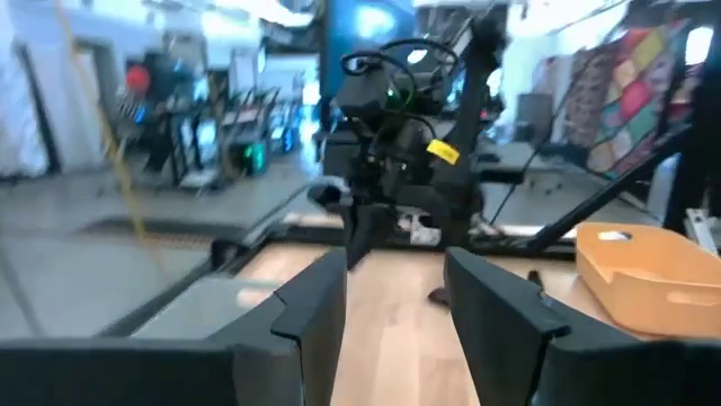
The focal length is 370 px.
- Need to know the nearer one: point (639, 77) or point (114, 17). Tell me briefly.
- Point (639, 77), by the look of it.
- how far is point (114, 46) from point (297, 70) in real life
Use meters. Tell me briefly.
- My estimate is 2.02 m.
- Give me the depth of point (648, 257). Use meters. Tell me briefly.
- The depth is 0.58 m.
